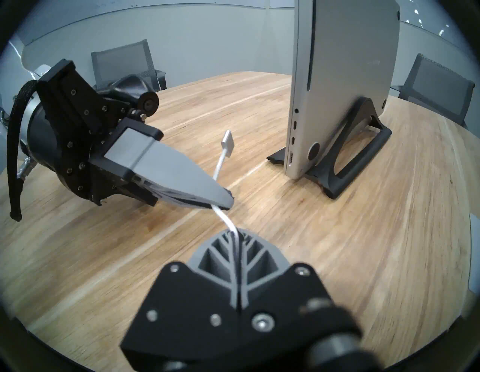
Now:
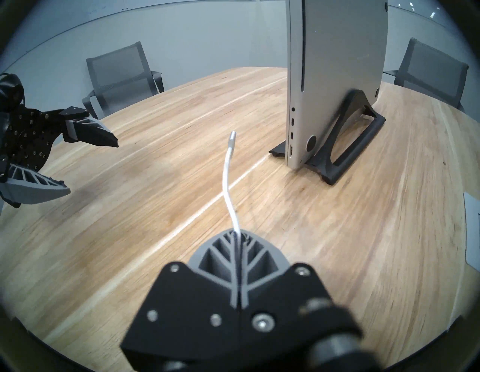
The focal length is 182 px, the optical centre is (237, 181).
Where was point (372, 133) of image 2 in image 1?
[378, 145]
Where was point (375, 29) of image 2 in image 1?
[387, 36]
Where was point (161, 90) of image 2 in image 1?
[163, 89]
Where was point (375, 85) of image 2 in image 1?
[382, 96]
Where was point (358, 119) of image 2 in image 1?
[364, 130]
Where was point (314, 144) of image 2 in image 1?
[317, 152]
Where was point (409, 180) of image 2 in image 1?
[416, 198]
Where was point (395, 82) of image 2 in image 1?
[400, 97]
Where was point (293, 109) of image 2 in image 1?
[297, 111]
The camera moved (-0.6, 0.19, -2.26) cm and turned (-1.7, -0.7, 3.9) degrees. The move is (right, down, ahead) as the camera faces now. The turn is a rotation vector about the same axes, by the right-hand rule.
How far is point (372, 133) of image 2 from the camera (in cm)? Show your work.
In image 1: (378, 145)
Lens distortion: too large to triangulate
Depth: about 26.2 cm
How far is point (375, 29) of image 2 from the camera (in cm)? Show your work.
In image 1: (387, 36)
Lens distortion: too large to triangulate
Depth: about 19.9 cm
